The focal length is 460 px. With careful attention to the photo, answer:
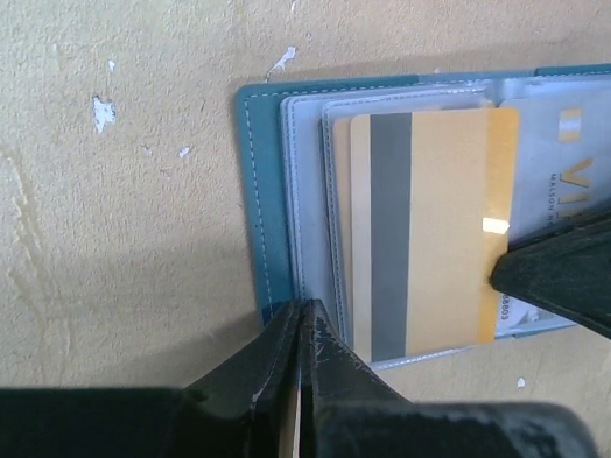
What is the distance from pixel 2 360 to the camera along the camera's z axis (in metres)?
0.12

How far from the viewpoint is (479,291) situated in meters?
0.16

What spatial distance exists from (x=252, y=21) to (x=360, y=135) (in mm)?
45

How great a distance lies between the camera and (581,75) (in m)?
0.15

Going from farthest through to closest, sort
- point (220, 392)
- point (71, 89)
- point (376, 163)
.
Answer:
1. point (376, 163)
2. point (71, 89)
3. point (220, 392)

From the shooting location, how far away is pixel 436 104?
148mm

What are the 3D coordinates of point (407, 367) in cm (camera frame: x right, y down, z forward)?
(4.2, 5.7, 18.3)

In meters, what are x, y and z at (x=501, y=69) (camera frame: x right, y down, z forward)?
(0.075, -0.061, 0.169)

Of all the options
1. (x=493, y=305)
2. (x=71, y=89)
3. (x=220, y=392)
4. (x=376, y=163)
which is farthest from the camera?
(x=493, y=305)

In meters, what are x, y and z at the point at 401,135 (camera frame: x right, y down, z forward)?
(0.030, -0.029, 0.139)

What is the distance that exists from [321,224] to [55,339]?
0.08 meters

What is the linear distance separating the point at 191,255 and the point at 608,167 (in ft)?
0.48

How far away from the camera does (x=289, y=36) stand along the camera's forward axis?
0.447 ft

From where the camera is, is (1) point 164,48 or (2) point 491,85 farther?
(2) point 491,85

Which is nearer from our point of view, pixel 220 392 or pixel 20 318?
pixel 220 392

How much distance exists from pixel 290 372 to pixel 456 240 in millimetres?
89

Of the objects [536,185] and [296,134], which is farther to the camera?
[536,185]

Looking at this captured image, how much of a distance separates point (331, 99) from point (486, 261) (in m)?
0.08

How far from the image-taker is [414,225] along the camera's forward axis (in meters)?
0.15

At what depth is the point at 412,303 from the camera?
0.15m

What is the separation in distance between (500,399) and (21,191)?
124 mm

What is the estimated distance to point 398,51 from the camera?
0.15 meters

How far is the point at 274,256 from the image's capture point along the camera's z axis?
146 millimetres
